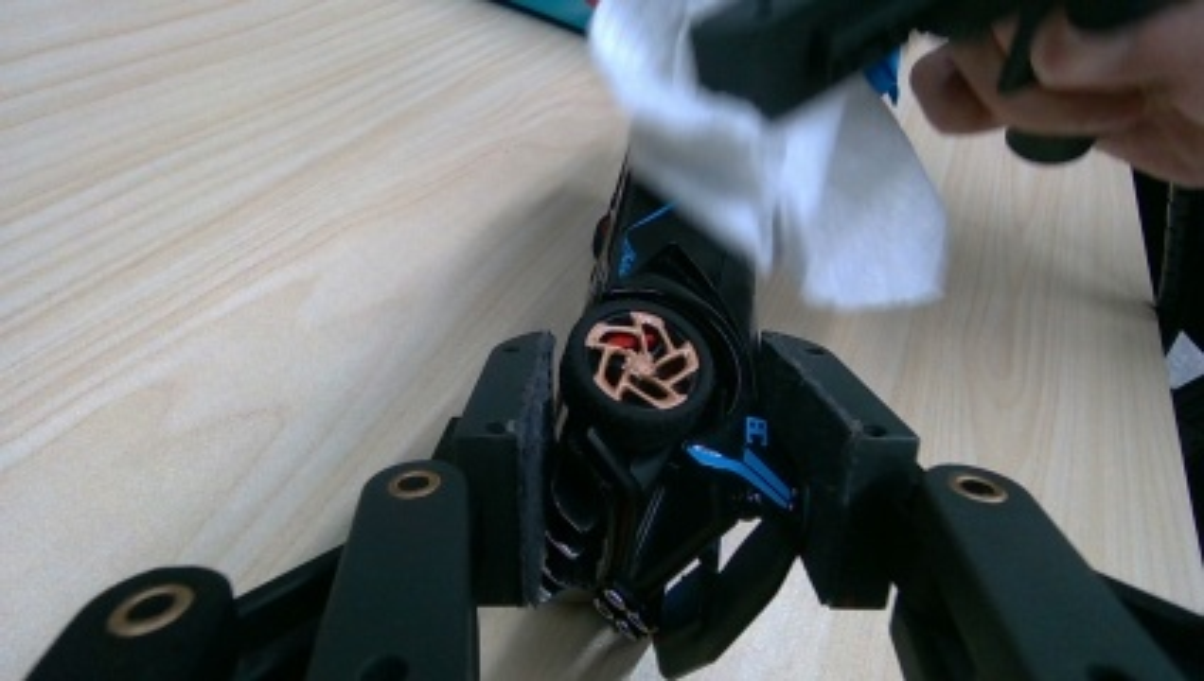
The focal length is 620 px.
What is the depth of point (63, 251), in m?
0.143
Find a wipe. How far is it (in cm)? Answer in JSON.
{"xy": [805, 188], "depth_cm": 10.8}
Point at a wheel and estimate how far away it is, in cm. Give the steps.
Pixel: (637, 367)
Endpoints: (570, 340), (702, 406)
Size in pixels = √((702 − 570)² + (406 − 340)²) = 148 px
Actual size ≈ 2.0 cm
Depth = focal length × actual size ÷ size in pixels = 620 × 2.0 ÷ 148 = 8.4 cm
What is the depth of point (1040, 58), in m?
0.130
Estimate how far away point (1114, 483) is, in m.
0.197
